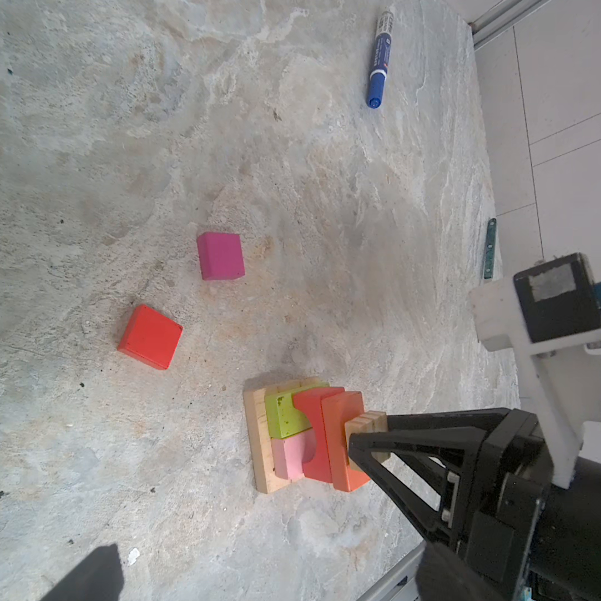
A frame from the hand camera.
Determine the physical width of the red cube seen at (x=153, y=332).

3.3 centimeters

Would the magenta cube seen at (x=217, y=244) go between two walls 7 centimeters apart? (yes/no)

yes

